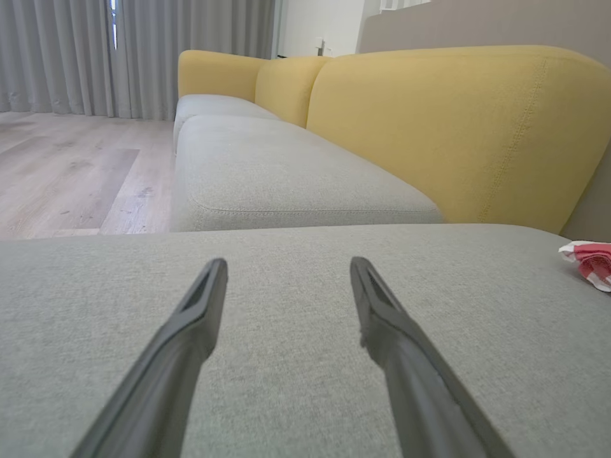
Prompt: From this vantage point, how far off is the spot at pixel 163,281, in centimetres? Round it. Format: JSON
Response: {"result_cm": 24}

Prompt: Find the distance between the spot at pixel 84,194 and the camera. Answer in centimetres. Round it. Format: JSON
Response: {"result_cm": 128}

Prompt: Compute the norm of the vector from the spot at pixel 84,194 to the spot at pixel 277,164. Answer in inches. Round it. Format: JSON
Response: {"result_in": 42}

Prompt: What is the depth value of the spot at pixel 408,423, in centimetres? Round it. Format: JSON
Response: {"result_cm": 6}

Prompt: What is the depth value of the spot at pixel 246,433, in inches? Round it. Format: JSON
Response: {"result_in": 6}

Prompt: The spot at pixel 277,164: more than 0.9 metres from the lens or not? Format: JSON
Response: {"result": false}

